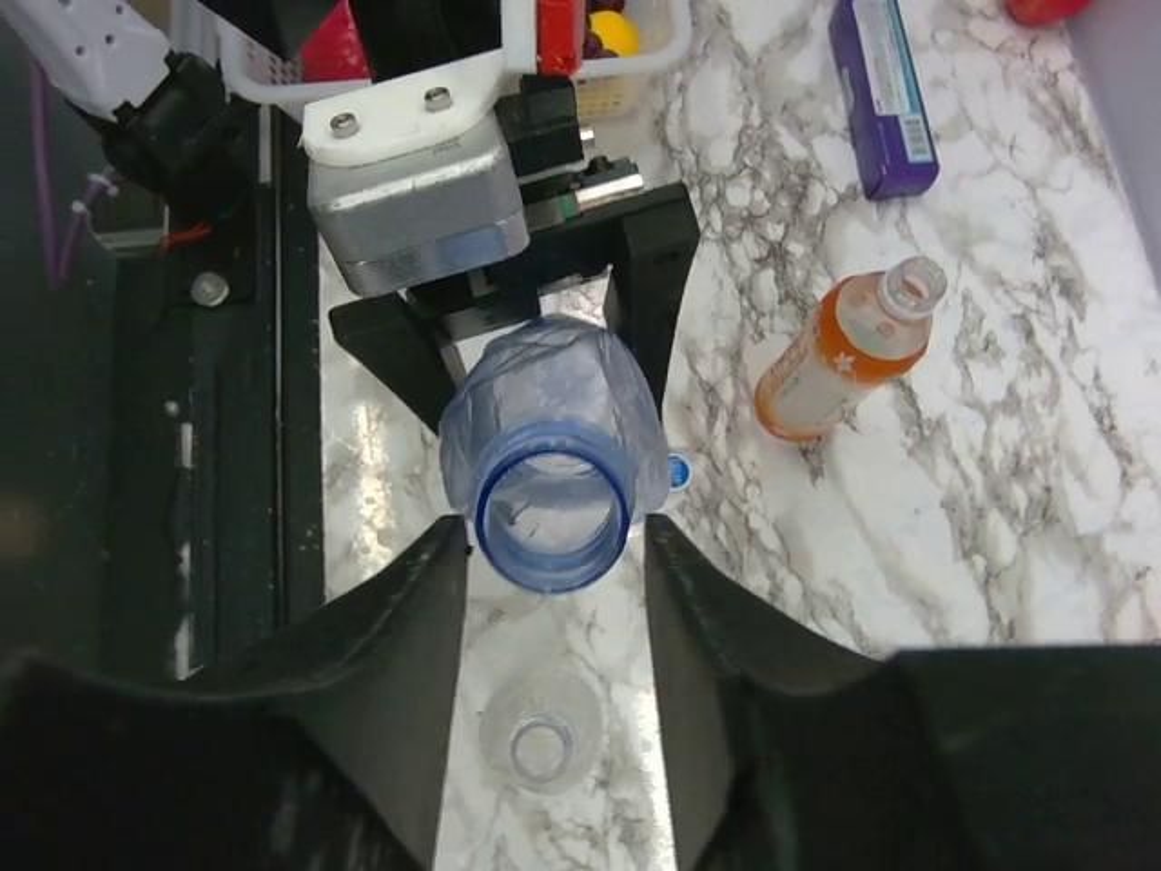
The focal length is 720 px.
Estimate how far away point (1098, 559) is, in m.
0.544
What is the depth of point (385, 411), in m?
0.558
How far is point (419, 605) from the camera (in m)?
0.099
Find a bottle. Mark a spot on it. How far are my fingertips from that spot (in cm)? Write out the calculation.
Where the fingertips would meet: pixel (556, 533), depth: about 14.9 cm
Bottle: pixel (864, 336), depth: about 38.7 cm
Forward = object depth - fingertip depth = 38.7 - 14.9 = 23.8 cm
Right of the fingertips: about 15.8 cm
Down from the fingertips: about -7.6 cm
Straight-line distance = sqrt(forward^2 + right^2 + down^2) = sqrt(23.8^2 + 15.8^2 + (-7.6)^2) = 29.6 cm
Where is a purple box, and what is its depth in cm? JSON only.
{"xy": [893, 140], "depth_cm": 58.6}
